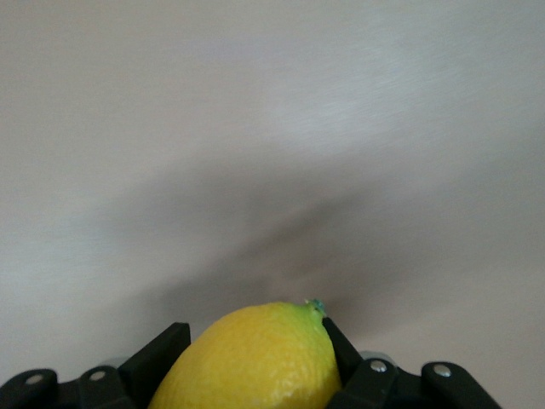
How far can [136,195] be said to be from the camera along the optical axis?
7.57 inches

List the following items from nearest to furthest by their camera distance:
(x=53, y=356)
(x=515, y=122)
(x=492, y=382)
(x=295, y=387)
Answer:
(x=295, y=387) < (x=515, y=122) < (x=492, y=382) < (x=53, y=356)

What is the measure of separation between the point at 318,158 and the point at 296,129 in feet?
0.06

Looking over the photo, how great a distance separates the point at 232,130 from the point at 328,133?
0.05 meters

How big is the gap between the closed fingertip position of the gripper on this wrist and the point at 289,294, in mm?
37

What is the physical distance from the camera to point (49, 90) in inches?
7.35

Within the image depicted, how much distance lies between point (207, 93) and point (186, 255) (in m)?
0.09

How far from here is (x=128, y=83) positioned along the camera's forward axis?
0.18 metres

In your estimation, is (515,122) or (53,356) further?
(53,356)

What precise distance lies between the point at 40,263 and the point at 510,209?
10.92 inches

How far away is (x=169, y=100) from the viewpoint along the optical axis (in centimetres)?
18.2

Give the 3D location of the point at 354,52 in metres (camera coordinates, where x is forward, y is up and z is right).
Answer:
(0.171, 0.080, 0.042)

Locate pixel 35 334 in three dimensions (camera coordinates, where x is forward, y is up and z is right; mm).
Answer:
(212, -84, -156)

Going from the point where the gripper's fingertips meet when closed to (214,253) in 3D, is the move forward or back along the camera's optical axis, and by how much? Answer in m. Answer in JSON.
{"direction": "forward", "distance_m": 0.030}

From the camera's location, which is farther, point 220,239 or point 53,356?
point 53,356

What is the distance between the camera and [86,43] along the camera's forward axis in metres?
0.18

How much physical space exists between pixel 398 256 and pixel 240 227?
91mm

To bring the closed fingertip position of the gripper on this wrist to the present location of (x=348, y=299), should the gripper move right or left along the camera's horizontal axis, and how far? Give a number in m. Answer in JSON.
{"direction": "right", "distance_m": 0.054}

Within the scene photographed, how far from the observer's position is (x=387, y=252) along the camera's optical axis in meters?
0.18

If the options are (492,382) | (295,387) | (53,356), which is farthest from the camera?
(53,356)

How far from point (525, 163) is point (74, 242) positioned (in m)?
0.26

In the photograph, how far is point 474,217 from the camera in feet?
0.58

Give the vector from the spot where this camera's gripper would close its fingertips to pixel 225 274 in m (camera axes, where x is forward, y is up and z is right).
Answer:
(0.032, 0.019, -0.018)

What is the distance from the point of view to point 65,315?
0.683 ft

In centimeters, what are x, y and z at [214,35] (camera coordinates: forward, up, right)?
(17.5, 9.1, -3.2)

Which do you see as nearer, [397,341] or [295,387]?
[295,387]

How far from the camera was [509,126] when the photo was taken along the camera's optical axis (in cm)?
17.0
